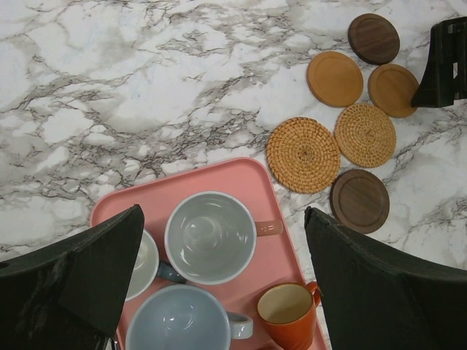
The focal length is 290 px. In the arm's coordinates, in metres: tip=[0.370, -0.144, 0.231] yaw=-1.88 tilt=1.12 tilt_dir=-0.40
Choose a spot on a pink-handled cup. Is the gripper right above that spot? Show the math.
Pink-handled cup: at (213, 231)
Where the gripper would land: (199, 232)
Gap right in the picture ≈ 0.016 m
Gap up in the picture ≈ 0.002 m
Picture right, in the arm's axes = (cos(yaw), sin(yaw)) = (cos(-1.88), sin(-1.88)) = (-0.304, -0.953)
Picture up, in the arm's axes = (-sin(yaw), cos(yaw)) = (0.953, -0.304)
Move = gap right × picture right + gap up × picture up = 0.016 × (-0.304, -0.953) + 0.002 × (0.953, -0.304) = (-0.003, -0.016) m
New position = tip + move = (0.370, -0.144) + (-0.003, -0.016) = (0.367, -0.160) m
Distance to move = √((-0.003)² + (-0.016)²) = 0.016 m
Lined up (within 0.02 m)? 0.016 < 0.02, so yes
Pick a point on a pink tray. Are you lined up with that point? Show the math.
Pink tray: at (242, 178)
Where the gripper would land: (199, 232)
Gap right in the picture ≈ 0.056 m
Gap up in the picture ≈ 0.071 m
Picture right, in the arm's axes = (cos(yaw), sin(yaw)) = (cos(-1.88), sin(-1.88)) = (-0.304, -0.953)
Picture up, in the arm's axes = (-sin(yaw), cos(yaw)) = (0.953, -0.304)
Move = gap right × picture right + gap up × picture up = 0.056 × (-0.304, -0.953) + 0.071 × (0.953, -0.304) = (0.051, -0.075) m
New position = tip + move = (0.370, -0.144) + (0.051, -0.075) = (0.421, -0.219) m
Distance to move = √(0.051² + (-0.075)²) = 0.091 m
Lined up (within 0.02 m)? 0.091 ≥ 0.02, so no
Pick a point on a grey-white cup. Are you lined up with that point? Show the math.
Grey-white cup: at (182, 317)
Where the gripper would land: (199, 232)
Gap right in the picture ≈ -0.014 m
Gap up in the picture ≈ -0.086 m
Picture right, in the arm's axes = (cos(yaw), sin(yaw)) = (cos(-1.88), sin(-1.88)) = (-0.304, -0.953)
Picture up, in the arm's axes = (-sin(yaw), cos(yaw)) = (0.953, -0.304)
Move = gap right × picture right + gap up × picture up = -0.014 × (-0.304, -0.953) + (-0.086) × (0.953, -0.304) = (-0.078, 0.039) m
New position = tip + move = (0.370, -0.144) + (-0.078, 0.039) = (0.292, -0.105) m
Distance to move = √((-0.078)² + 0.039²) = 0.087 m
Lined up (within 0.02 m)? 0.087 ≥ 0.02, so no
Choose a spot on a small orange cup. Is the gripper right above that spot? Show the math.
Small orange cup: at (286, 308)
Where the gripper would land: (199, 232)
Gap right in the picture ≈ 0.101 m
Gap up in the picture ≈ -0.082 m
Picture right, in the arm's axes = (cos(yaw), sin(yaw)) = (cos(-1.88), sin(-1.88)) = (-0.304, -0.953)
Picture up, in the arm's axes = (-sin(yaw), cos(yaw)) = (0.953, -0.304)
Move = gap right × picture right + gap up × picture up = 0.101 × (-0.304, -0.953) + (-0.082) × (0.953, -0.304) = (-0.109, -0.071) m
New position = tip + move = (0.370, -0.144) + (-0.109, -0.071) = (0.261, -0.215) m
Distance to move = √((-0.109)² + (-0.071)²) = 0.130 m
Lined up (within 0.02 m)? 0.130 ≥ 0.02, so no
